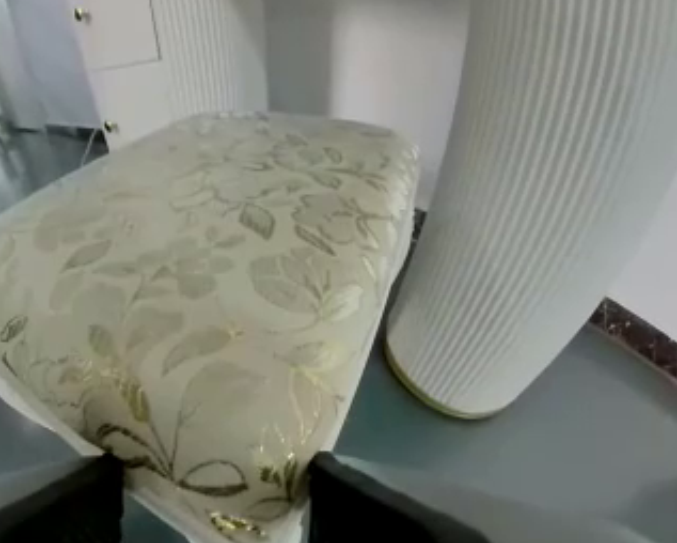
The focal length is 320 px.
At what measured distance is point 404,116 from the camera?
786 millimetres

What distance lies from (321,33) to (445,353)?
78.1 cm

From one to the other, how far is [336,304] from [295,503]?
6.4cm

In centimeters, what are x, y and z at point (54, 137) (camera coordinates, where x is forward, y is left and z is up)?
(156.4, 185.1, 100.2)

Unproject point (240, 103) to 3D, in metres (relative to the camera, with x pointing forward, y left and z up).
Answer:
(0.576, 0.171, 0.331)

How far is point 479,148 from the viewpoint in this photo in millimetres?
364

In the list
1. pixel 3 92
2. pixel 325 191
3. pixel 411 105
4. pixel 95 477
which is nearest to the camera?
pixel 95 477

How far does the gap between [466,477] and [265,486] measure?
20.18 inches

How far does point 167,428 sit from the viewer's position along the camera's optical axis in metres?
0.072

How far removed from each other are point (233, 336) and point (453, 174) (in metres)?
0.393

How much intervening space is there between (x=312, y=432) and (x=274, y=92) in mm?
995

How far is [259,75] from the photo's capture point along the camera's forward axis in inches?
23.64

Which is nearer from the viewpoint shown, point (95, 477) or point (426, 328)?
point (95, 477)

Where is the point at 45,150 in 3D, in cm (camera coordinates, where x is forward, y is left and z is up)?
(139.3, 172.7, 82.3)

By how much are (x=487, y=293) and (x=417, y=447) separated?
25.8 cm

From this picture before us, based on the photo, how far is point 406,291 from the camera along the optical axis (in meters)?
0.545

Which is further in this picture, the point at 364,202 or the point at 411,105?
the point at 411,105

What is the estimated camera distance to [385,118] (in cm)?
81.1

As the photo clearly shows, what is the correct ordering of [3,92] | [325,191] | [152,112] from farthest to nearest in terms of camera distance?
[3,92]
[152,112]
[325,191]

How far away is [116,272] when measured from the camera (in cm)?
9.6

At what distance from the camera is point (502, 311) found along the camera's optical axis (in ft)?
1.327

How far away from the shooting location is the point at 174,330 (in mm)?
88

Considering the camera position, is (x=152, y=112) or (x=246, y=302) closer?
(x=246, y=302)
